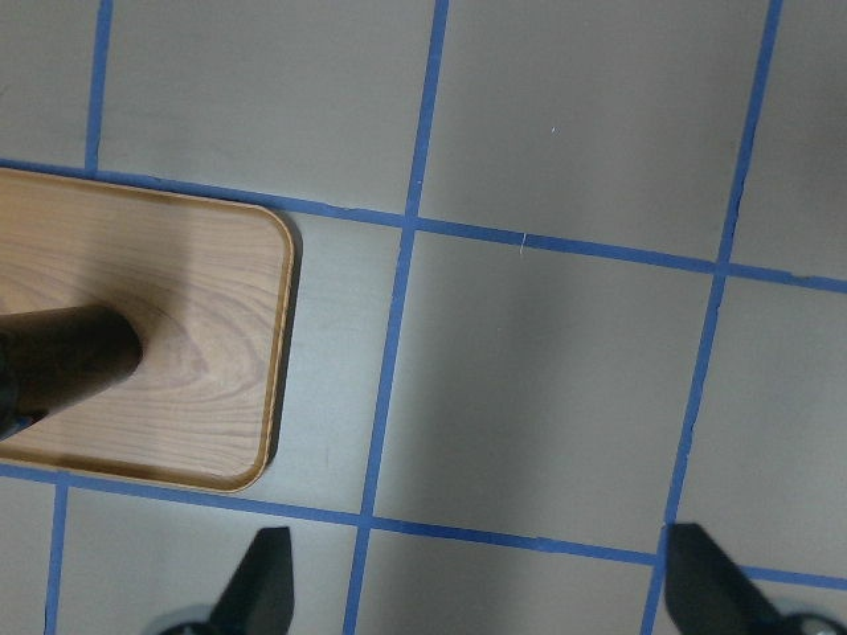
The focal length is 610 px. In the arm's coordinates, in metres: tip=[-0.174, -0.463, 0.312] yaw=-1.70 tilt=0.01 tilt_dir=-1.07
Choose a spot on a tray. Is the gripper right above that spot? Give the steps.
Tray: pixel (199, 270)
Where the gripper would land: (441, 352)
Error right in the picture ~ -0.184 m
Error up in the picture ~ 0.065 m
Picture right, in the arm's axes = (cos(yaw), sin(yaw)) = (cos(-1.70), sin(-1.70)) = (-0.129, -0.992)
Picture up, in the arm's axes = (-sin(yaw), cos(yaw)) = (0.992, -0.129)
Move = error right * picture right + error up * picture up = -0.184 * (-0.129, -0.992) + 0.065 * (0.992, -0.129) = (0.088, 0.174) m
Target = tip + move = (-0.174, -0.463) + (0.088, 0.174) = (-0.086, -0.289) m
Distance to move = sqrt(0.088**2 + 0.174**2) = 0.195 m
Lined up (within 0.02 m)? 0.195 >= 0.02, so no
